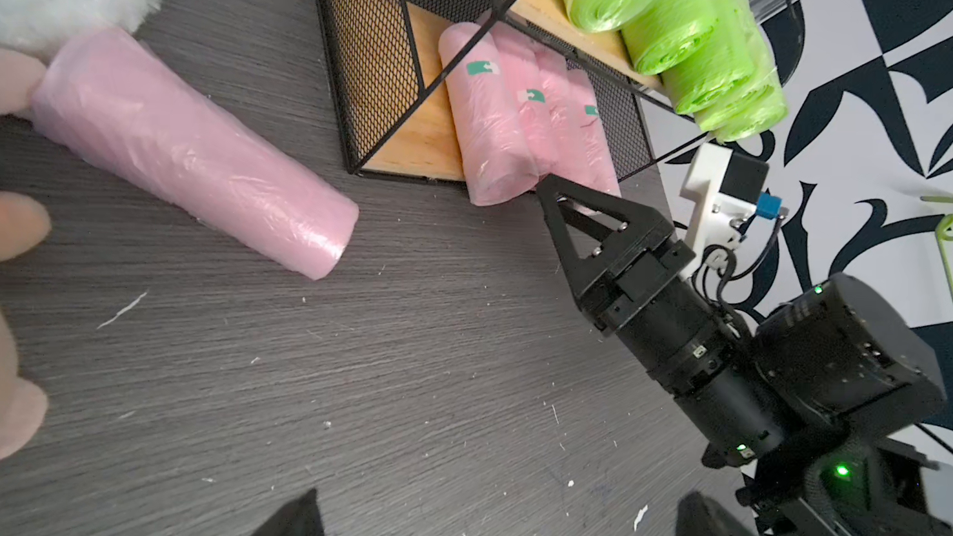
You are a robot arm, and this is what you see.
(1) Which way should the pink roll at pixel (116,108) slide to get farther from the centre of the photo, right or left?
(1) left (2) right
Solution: (1) left
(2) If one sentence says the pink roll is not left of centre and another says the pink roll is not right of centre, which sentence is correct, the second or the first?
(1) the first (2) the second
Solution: (2) the second
